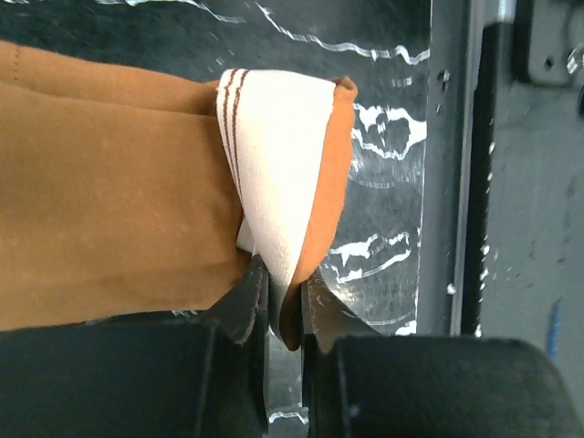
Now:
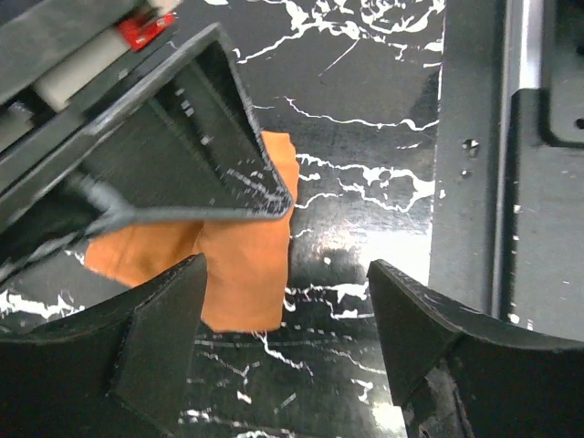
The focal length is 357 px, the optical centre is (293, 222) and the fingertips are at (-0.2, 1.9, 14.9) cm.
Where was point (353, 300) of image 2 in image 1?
[357, 260]
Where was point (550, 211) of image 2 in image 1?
[515, 149]
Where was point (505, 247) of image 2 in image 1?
[471, 186]
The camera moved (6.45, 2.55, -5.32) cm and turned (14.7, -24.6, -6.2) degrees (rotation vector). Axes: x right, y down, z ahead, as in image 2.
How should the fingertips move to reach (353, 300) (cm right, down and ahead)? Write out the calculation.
In image 1: (357, 260)
Lens distortion: small
With the camera's turn undone = (357, 260) rotated by (-14.7, 24.6, 6.2) degrees = (542, 396)
Parallax in x = 542 - 353 = 189 px
Pixels from centre = 542 - 293 = 249 px
Depth = (focal length · move right - pixels from centre · move ahead) / parallax = (357 · 6.45 - 249 · (-5.32)) / 189 = (2302.65 - (-1324.68)) / 189 = 3627.33 / 189 = 19.2 cm
Right of the camera = (x - centre x) · depth / focal length = (353 - 293) · 19.2 / 357 = 3.2 cm
Down from the camera = (y - centre y) · depth / focal length = (300 - 222) · 19.2 / 357 = 4.2 cm
Offset = (right, down, depth) - fingertips = (3.2, 4.2, 19.2) - (-0.2, 1.9, 14.9) = (3.4, 2.3, 4.3) cm
Is that point where the fingertips would close? no
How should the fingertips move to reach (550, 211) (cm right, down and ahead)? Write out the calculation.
In image 1: (515, 149)
Lens distortion: small
With the camera's turn undone = (515, 149) rotated by (-14.7, 24.6, 6.2) degrees = (830, 277)
Parallax in x = 830 - 550 = 280 px
Pixels from centre = 830 - 293 = 537 px
Depth = (focal length · move right - pixels from centre · move ahead) / parallax = (357 · 6.45 - 537 · (-5.32)) / 280 = (2302.65 - (-2856.84)) / 280 = 5159.49 / 280 = 18.4 cm
Right of the camera ≈ 13.5 cm
Down from the camera ≈ -0.6 cm
Offset = (right, down, depth) - fingertips = (13.5, -0.6, 18.4) - (-0.2, 1.9, 14.9) = (13.7, -2.5, 3.5) cm
Is that point where the fingertips would close? no
